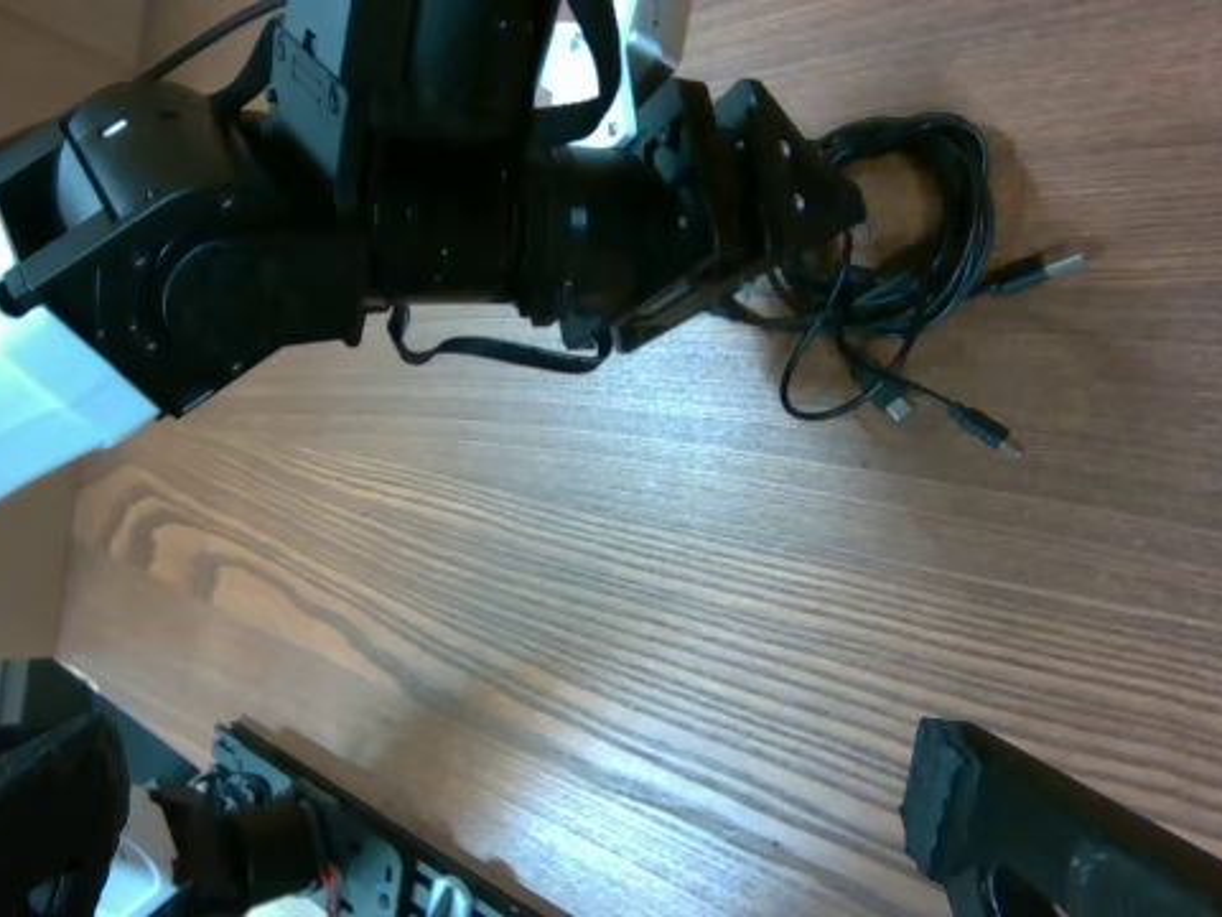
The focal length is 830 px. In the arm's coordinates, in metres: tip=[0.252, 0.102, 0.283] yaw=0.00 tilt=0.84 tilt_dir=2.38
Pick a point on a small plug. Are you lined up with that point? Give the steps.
Small plug: at (978, 424)
Spot straight below the gripper: (1005, 616)
Offset right in the image ≈ -0.005 m
Offset up in the image ≈ 0.077 m
Image right, in the arm's axes = (cos(yaw), sin(yaw)) = (cos(0.00), sin(0.00)) = (1.000, 0.000)
Image up, in the arm's axes = (-sin(yaw), cos(yaw)) = (0.000, 1.000)
Move = offset right × image right + offset up × image up = -0.005 × (1.000, 0.000) + 0.077 × (0.000, 1.000) = (-0.005, 0.077) m
Goal = tip + move = (0.252, 0.102) + (-0.005, 0.077) = (0.247, 0.179) m
Distance to move = √((-0.005)² + 0.077²) = 0.077 m
Lined up (within 0.02 m)? 0.077 ≥ 0.02, so no
